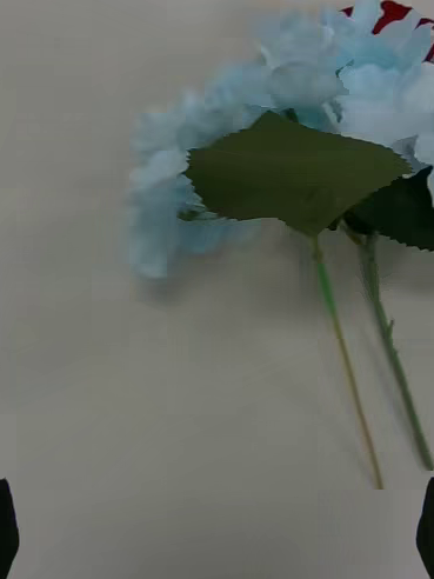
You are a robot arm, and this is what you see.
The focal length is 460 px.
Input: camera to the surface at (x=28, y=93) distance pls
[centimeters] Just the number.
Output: 25.1
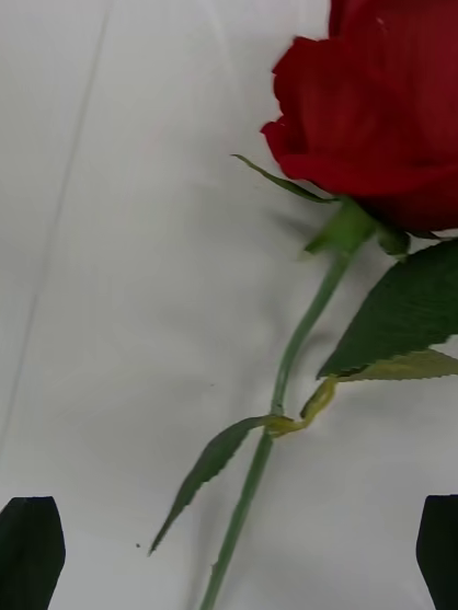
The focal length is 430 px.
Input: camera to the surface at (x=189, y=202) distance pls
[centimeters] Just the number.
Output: 16.9
